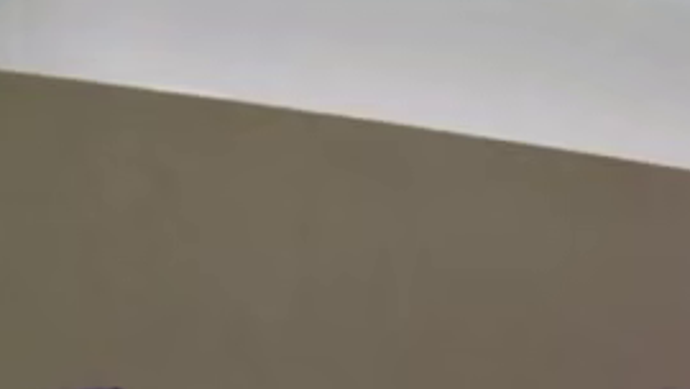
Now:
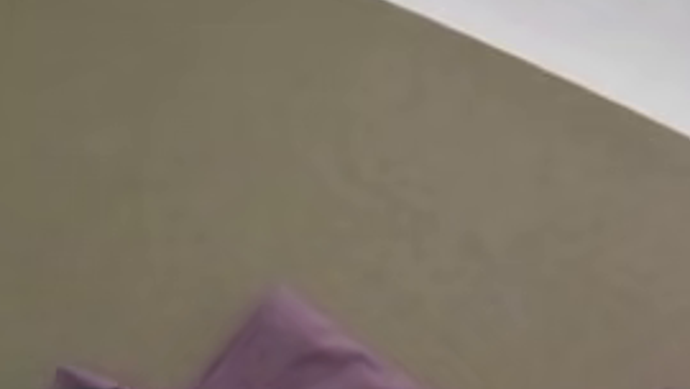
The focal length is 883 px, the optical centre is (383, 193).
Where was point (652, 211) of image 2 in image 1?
[443, 233]
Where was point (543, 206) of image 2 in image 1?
[315, 265]
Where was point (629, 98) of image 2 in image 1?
[408, 107]
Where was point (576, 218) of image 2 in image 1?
[355, 269]
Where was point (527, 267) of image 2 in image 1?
[307, 339]
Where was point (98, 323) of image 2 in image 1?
out of view
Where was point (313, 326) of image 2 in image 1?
out of view
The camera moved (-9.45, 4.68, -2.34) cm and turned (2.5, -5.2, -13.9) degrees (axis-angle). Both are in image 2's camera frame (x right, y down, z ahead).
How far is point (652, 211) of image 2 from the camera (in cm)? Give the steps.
In image 1: (443, 233)
Lens distortion: too large to triangulate
Depth by eye ≈ 52.1 cm
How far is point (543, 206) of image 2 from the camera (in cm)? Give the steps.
In image 1: (315, 265)
Lens distortion: small
Corrected for the turn = (315, 265) rotated by (-2.5, 5.2, 13.9) degrees = (374, 294)
Parallax in x = 374 − 543 = -169 px
Pixels from centre = 374 − 383 = -9 px
Depth = (focal length × move right − pixels from centre × move ahead) / parallax = (883 × (-9.45) − (-9) × (-2.34)) / (-169) = (-8344.35 − 21.06) / (-169) = -8365.41 / (-169) = 49.5 cm
